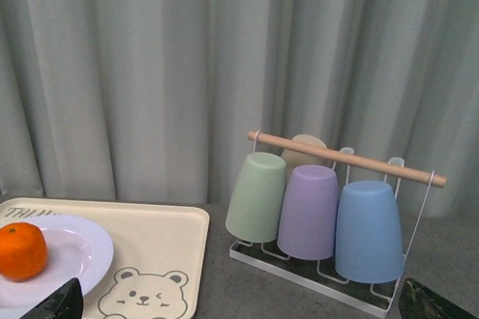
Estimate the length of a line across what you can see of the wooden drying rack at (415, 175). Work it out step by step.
Real size ≈ 26.2 cm
Edges: (247, 135), (445, 182)
Size in the image = √((445 − 247)² + (182 − 135)²) = 204 px
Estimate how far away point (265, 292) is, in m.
0.53
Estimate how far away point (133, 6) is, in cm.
55.9
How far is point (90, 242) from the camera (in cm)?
58.0
